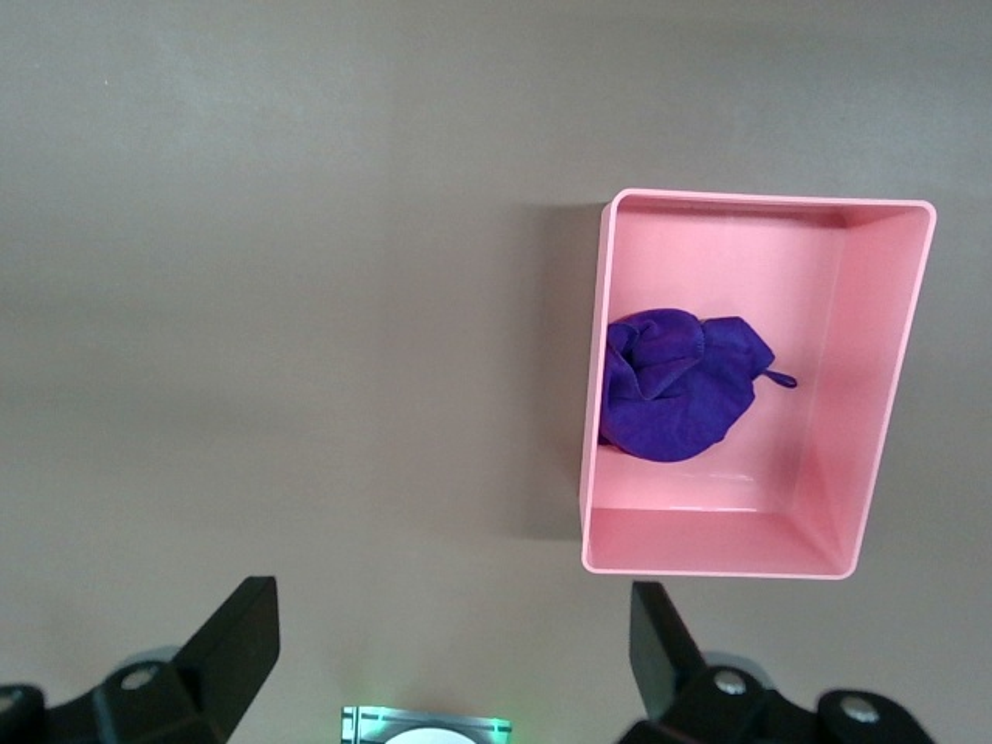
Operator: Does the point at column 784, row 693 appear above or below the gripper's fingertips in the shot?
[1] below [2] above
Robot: 1
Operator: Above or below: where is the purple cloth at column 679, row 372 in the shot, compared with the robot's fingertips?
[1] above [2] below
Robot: 1
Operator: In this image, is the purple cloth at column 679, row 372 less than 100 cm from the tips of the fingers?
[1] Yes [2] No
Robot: 1
